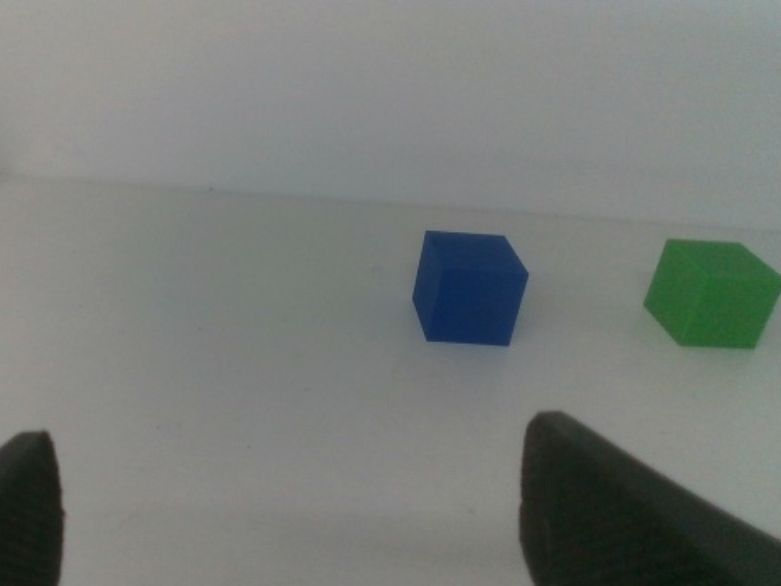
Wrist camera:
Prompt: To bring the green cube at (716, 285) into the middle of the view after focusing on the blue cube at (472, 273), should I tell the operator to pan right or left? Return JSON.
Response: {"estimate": "right"}

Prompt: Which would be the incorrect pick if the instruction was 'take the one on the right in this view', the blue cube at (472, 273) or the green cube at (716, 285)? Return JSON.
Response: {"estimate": "the blue cube"}

